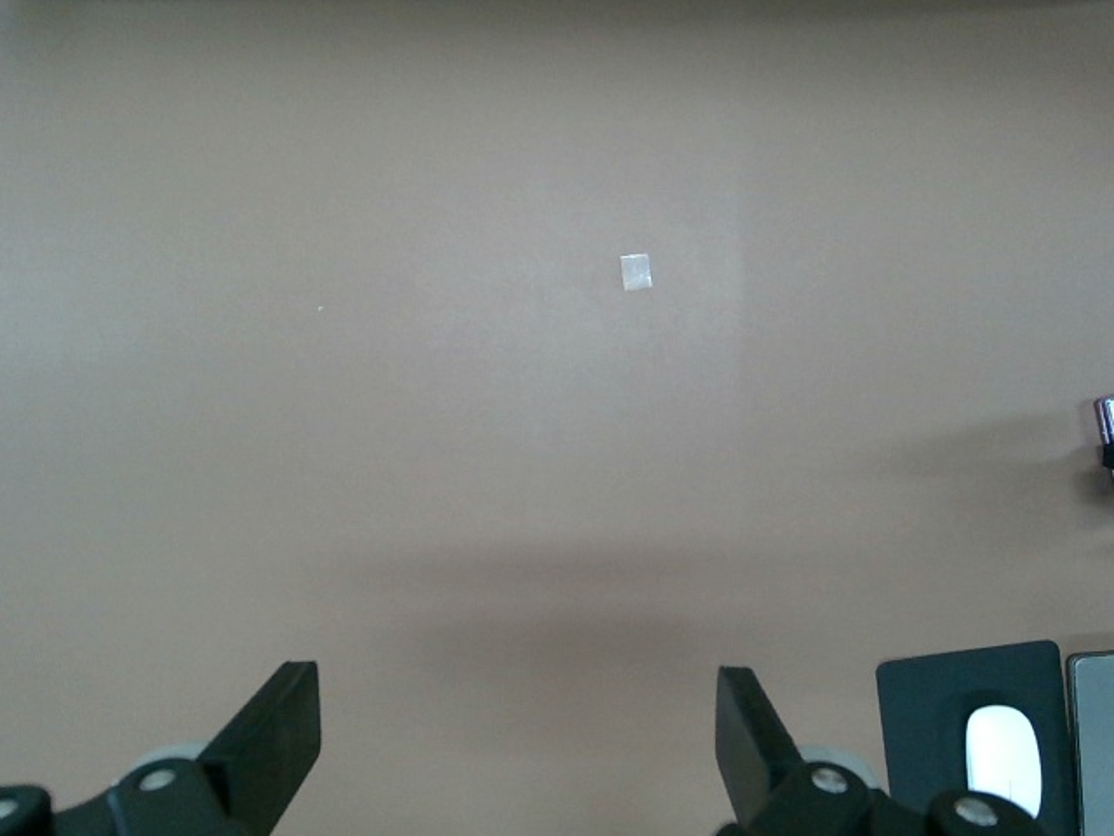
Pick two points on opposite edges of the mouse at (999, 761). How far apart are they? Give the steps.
Real span ≈ 6.1 cm
Opposite edges: (966, 761), (1040, 761)
Apparent span = 1040 - 966 = 74 px
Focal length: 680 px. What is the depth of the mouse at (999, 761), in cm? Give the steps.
Depth = focal length × real span / apparent span = 680 × 6.1 / 74 = 56.1 cm
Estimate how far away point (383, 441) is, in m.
0.60
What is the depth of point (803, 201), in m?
0.58
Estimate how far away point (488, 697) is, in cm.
60.5
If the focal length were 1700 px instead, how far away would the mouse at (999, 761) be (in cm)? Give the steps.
Depth = focal length × real span / apparent span = 1700 × 6.1 / 74 = 140.1 cm
